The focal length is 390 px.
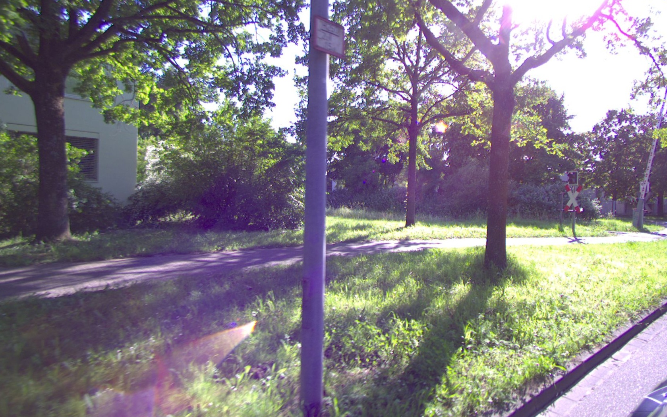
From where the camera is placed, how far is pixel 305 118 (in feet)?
58.0

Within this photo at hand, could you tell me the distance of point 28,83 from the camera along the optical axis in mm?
8828

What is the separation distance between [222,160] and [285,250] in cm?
971

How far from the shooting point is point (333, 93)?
2.50 m

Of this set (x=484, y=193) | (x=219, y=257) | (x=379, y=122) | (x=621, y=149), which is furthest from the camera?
(x=621, y=149)

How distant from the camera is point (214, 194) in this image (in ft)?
59.8

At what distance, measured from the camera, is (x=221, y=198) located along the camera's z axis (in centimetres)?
1665

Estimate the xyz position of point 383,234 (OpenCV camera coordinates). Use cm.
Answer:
(167, 84, 1311)

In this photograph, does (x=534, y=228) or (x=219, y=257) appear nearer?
(x=219, y=257)

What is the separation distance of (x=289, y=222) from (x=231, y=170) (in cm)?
308

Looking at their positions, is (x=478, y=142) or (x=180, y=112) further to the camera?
(x=180, y=112)

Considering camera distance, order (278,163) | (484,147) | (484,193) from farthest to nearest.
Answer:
(484,147)
(484,193)
(278,163)

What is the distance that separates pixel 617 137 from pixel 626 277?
4859cm

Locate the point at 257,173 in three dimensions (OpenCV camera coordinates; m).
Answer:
(-3.68, -1.62, 19.04)

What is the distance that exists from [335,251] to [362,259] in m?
1.58

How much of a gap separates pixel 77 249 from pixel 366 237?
7.61 meters

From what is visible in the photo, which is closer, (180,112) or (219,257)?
(219,257)

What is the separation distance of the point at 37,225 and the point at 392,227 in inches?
457

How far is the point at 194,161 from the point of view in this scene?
19.3 m

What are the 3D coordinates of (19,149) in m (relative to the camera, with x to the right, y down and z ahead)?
(-9.34, -1.70, 11.87)

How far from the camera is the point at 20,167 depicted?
10.7 meters

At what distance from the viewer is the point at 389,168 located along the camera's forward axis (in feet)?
166

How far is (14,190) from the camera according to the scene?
1090 centimetres
